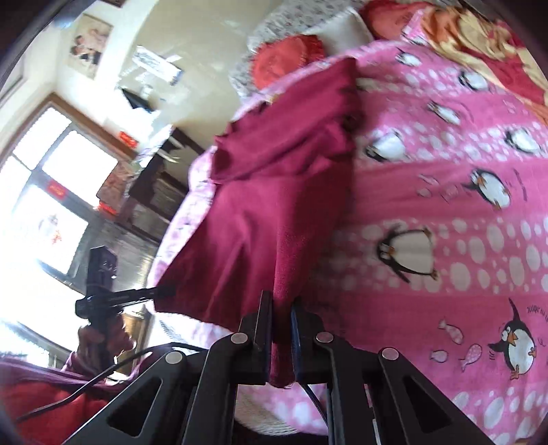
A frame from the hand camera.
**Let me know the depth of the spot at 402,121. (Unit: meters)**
0.20 m

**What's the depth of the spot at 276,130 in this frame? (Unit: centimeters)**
35 cm

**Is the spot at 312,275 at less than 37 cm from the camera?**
yes

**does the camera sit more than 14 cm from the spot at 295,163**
yes

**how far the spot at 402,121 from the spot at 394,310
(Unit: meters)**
0.22 m

